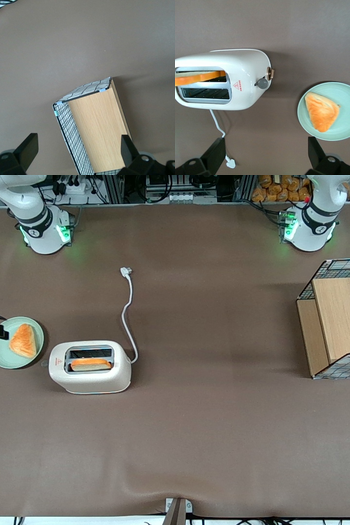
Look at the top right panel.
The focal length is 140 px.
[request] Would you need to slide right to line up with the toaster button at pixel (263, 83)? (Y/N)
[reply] N
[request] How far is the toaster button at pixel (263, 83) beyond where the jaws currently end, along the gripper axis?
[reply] 15.7 cm
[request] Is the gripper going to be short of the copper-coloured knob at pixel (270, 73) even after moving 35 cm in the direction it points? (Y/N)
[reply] N
